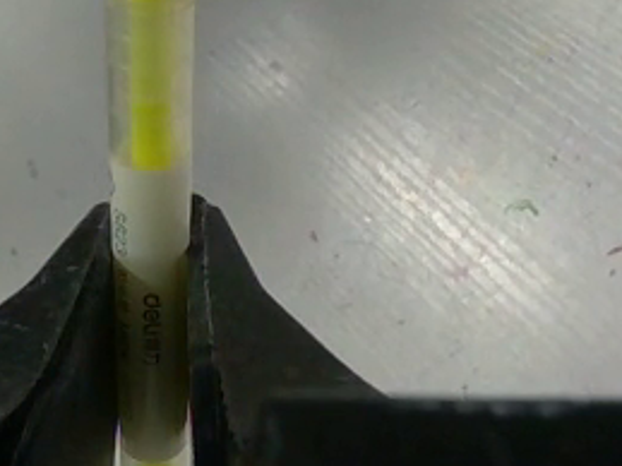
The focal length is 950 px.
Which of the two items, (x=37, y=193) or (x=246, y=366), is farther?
(x=37, y=193)

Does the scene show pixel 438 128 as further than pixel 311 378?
Yes

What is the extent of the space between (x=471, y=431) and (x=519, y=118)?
0.946 feet

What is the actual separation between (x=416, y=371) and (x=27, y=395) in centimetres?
27.0

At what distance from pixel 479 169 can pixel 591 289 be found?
2.01 inches

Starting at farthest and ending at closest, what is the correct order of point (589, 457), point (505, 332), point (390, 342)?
point (390, 342) → point (505, 332) → point (589, 457)

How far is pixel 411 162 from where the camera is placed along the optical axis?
334mm

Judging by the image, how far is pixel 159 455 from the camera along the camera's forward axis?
0.14 m

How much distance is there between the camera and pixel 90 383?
0.10m

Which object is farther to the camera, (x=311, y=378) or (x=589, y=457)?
(x=311, y=378)

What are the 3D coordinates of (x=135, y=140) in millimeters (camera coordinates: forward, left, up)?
(109, 20, 11)

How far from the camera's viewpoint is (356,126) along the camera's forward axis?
34.4 cm

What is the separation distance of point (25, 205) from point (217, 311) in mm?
354

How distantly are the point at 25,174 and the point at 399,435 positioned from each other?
42.0 cm

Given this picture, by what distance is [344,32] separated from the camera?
1.127ft

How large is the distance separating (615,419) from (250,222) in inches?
13.16

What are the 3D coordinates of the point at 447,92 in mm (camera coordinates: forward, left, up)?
(326, -46, 48)

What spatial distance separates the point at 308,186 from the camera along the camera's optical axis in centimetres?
35.6

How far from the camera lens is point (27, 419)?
0.07 metres

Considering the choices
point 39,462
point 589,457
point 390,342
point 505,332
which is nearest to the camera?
point 589,457

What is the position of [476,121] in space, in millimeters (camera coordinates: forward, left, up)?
(322, -54, 38)

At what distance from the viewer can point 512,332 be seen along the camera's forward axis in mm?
321

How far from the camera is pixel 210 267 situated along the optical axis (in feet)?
0.38
